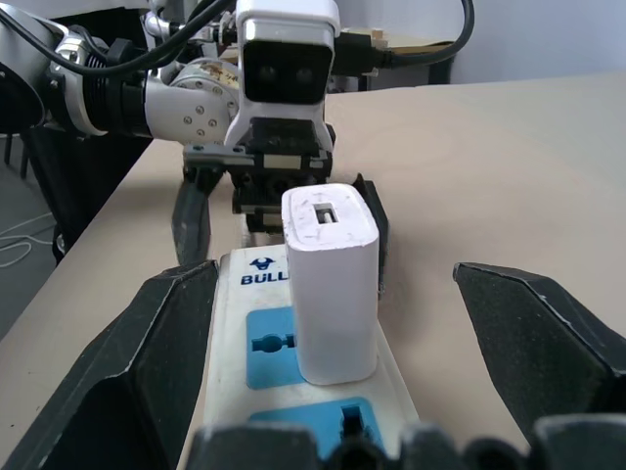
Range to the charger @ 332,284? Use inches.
About 3.6 in from the camera.
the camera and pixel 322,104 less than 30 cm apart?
yes
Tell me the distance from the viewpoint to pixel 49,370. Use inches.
About 6.5 in.
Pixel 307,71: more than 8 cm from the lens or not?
yes
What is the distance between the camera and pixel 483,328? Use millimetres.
I'd estimate 91 mm.
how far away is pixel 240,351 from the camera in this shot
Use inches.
Close to 4.9 in.
